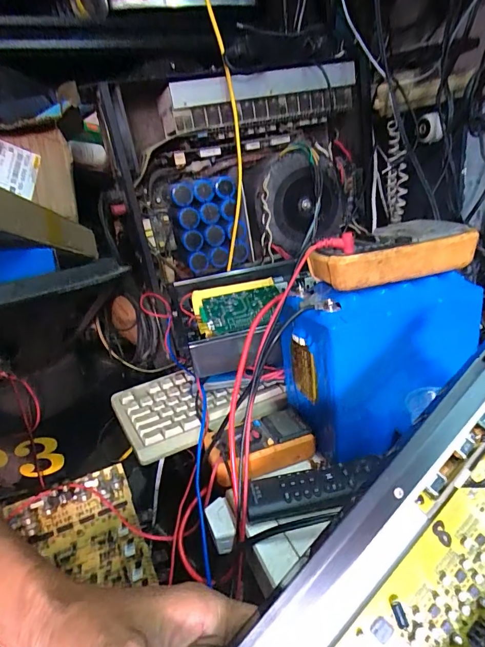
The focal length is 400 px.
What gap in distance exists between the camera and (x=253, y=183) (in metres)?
0.706

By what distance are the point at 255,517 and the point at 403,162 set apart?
0.563 metres

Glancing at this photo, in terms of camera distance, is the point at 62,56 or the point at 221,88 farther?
the point at 62,56

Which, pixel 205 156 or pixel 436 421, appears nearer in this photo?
pixel 436 421

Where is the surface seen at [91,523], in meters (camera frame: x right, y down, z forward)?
(-0.204, 0.271, 0.545)

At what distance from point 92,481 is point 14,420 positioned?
129 mm

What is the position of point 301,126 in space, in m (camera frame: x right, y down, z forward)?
(0.101, -0.338, 0.692)

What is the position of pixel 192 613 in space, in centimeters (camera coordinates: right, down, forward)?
(-2.9, 17.1, 23.8)

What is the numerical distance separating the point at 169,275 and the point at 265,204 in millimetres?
199

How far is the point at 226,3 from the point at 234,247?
0.586 m

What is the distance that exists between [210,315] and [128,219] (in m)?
0.280

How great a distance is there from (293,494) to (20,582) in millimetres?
220

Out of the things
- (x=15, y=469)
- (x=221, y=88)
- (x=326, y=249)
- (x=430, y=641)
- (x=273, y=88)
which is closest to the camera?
(x=430, y=641)

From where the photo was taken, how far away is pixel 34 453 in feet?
1.741

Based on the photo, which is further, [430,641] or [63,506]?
[63,506]

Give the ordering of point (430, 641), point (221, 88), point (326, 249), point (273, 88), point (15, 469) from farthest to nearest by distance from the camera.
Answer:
point (273, 88), point (221, 88), point (15, 469), point (326, 249), point (430, 641)

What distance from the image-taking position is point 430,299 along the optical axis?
1.319 ft

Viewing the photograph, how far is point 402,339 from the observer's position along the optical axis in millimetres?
389

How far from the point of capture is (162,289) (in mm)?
689

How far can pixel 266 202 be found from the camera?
67.9 centimetres

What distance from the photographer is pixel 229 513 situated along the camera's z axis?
0.386m

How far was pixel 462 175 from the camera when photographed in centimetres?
59.8

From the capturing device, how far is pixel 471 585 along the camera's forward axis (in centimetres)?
23.2
